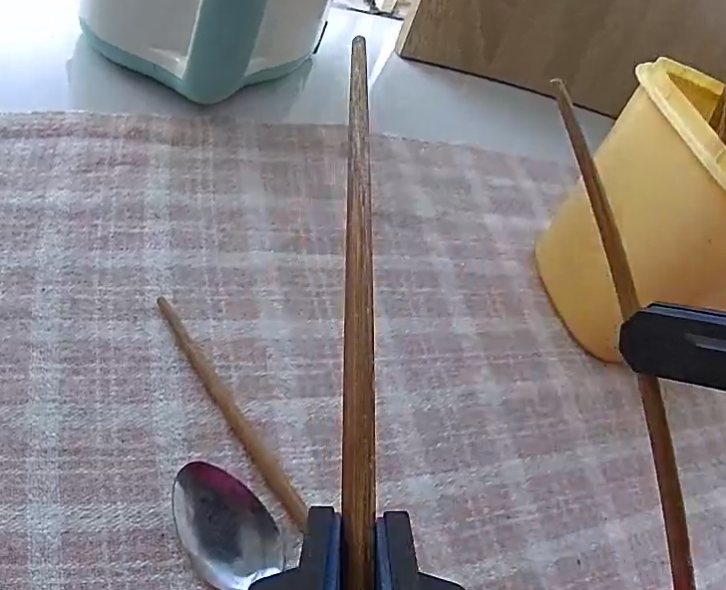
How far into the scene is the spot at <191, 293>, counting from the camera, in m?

0.260 m

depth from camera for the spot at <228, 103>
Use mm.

358 mm

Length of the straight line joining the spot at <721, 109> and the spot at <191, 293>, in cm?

31.1 cm

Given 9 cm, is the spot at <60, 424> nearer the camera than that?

No

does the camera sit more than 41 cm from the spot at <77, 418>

No

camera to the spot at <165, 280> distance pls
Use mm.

259 mm

